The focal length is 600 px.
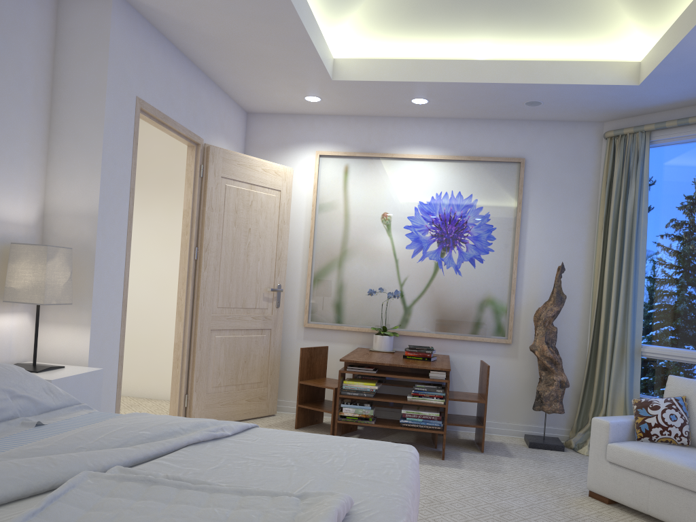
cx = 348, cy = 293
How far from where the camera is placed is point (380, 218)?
16.1 ft

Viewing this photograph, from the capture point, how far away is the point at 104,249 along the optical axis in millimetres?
3112

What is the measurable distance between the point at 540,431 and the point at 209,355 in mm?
2619

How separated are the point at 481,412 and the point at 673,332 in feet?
4.79

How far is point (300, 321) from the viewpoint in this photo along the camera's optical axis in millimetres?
5030

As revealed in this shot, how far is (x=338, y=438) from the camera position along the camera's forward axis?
230cm

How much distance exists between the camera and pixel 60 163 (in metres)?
3.07

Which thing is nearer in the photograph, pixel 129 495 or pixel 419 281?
pixel 129 495

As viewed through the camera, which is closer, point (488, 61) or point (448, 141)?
point (488, 61)

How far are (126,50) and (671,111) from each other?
3.62 metres

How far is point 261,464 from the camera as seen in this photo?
1848 millimetres

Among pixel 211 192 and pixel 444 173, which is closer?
pixel 211 192

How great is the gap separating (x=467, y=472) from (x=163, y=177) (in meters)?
3.49

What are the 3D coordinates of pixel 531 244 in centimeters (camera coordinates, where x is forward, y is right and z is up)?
(474, 145, 39)

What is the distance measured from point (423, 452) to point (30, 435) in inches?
105

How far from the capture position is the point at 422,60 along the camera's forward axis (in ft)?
13.3

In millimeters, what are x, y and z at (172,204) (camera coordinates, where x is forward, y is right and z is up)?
(5201, -1518, 770)

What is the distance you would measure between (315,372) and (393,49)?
7.90 feet

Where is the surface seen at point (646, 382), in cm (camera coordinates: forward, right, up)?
(432, 214, -64)

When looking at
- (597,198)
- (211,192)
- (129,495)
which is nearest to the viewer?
(129,495)

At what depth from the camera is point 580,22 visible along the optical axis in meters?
3.79

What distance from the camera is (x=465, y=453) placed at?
4.15 m

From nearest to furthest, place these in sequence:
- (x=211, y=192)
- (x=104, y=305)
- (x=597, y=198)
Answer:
(x=104, y=305), (x=211, y=192), (x=597, y=198)
